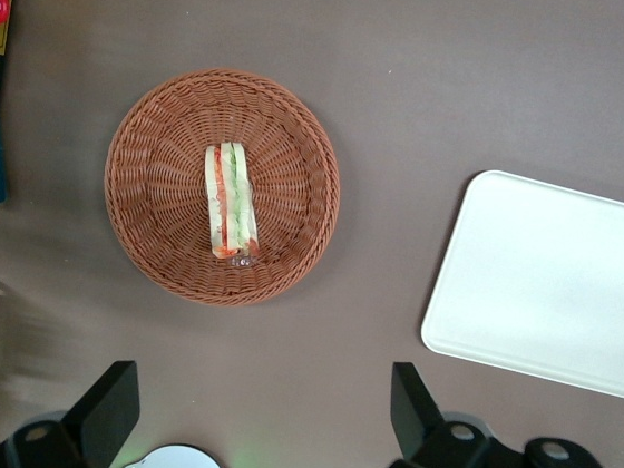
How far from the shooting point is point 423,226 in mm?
586

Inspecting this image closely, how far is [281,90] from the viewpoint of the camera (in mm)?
501

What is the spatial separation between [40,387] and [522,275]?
2.371ft

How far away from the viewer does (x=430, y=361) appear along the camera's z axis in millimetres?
627

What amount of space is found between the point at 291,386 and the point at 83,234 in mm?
368

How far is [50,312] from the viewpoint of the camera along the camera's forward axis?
2.024 feet

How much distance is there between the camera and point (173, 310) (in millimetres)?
615

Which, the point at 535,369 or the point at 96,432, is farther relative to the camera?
the point at 535,369

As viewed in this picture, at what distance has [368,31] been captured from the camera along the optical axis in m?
0.53

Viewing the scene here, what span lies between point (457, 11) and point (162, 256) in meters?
0.49

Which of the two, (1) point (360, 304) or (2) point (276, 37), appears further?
(1) point (360, 304)

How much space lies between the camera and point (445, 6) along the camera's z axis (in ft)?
1.73

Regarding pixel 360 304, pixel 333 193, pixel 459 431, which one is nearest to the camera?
pixel 459 431

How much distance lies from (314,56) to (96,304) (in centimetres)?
45.9

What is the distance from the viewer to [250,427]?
0.65 metres

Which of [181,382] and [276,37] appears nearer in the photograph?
[276,37]

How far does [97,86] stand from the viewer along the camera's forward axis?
0.55 metres

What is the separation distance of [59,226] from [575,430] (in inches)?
31.53

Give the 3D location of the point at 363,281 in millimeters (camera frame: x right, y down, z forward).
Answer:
(72, 66, 603)

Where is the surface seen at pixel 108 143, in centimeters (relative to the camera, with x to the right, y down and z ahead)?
(-27.1, -12.1, 56.6)

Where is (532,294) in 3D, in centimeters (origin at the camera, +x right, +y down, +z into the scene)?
(30.4, 8.4, 60.4)

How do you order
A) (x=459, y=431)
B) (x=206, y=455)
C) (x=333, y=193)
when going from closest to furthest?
(x=459, y=431) < (x=333, y=193) < (x=206, y=455)

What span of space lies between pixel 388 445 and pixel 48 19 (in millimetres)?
753
